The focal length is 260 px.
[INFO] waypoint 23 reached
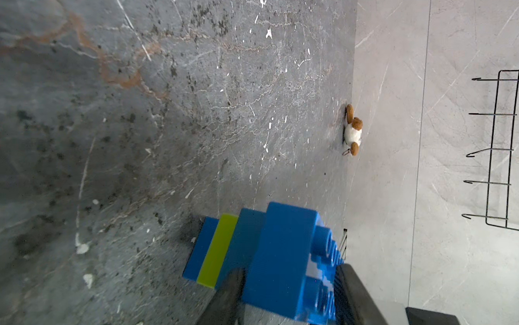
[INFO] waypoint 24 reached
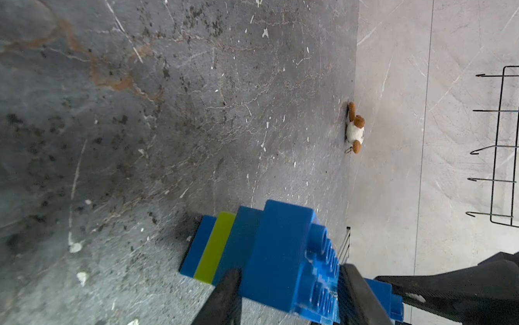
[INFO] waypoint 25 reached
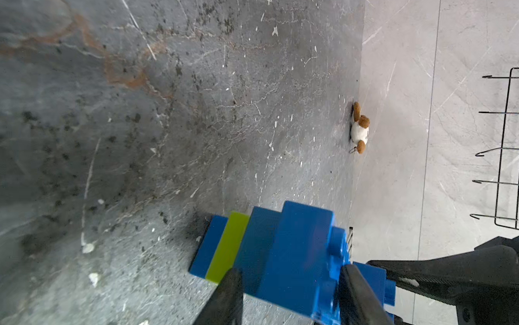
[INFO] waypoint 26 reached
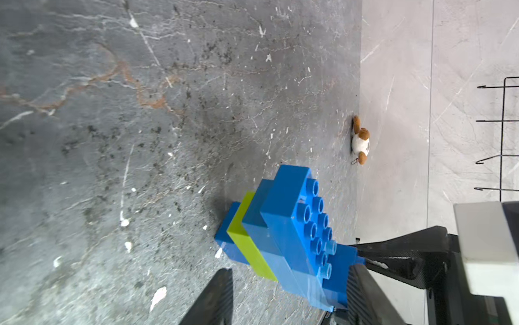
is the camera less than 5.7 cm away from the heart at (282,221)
Nope
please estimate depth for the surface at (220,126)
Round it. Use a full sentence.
The estimated depth of the surface at (220,126) from the camera is 20 cm.
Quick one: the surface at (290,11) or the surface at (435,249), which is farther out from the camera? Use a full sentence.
Between the surface at (290,11) and the surface at (435,249), the one that lies farther from the camera is the surface at (290,11).
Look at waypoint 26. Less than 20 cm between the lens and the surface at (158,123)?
Yep
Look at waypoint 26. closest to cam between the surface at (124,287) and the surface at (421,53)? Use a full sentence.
Between the surface at (124,287) and the surface at (421,53), the one that comes first in depth is the surface at (124,287).
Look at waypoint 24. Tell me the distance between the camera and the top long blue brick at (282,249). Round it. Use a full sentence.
The top long blue brick at (282,249) appears at a camera distance of 10 cm.
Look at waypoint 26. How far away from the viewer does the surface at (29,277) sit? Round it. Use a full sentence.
The range from the camera to the surface at (29,277) is 11 cm.
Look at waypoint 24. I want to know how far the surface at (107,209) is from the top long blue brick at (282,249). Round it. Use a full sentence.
The top long blue brick at (282,249) lies at a distance from the surface at (107,209) of about 7 cm.
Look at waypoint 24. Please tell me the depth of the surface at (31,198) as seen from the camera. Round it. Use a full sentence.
In camera coordinates, the surface at (31,198) has a depth of 9 cm.
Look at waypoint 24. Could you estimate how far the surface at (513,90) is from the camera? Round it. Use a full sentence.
The estimated depth of the surface at (513,90) from the camera is 52 cm.
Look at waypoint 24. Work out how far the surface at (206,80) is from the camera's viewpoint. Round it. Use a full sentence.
The photo places the surface at (206,80) at a depth of 15 cm.
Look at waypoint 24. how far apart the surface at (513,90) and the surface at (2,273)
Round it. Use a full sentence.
A string stretched from the surface at (513,90) to the surface at (2,273) would measure 81 cm.
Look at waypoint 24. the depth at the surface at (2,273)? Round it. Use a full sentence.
The scene depth at the surface at (2,273) is 9 cm.
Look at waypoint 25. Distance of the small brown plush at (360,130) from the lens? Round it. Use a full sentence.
The distance from the camera to the small brown plush at (360,130) comes out to 55 cm.
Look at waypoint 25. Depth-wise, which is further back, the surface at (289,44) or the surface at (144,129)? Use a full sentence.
As for the surface at (289,44) and the surface at (144,129), the farther away is the surface at (289,44).
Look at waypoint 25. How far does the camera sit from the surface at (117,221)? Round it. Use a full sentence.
Measured from the camera, the surface at (117,221) is 11 cm away.
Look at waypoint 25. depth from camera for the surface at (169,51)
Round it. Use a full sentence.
From the lens, the surface at (169,51) is about 12 cm away.
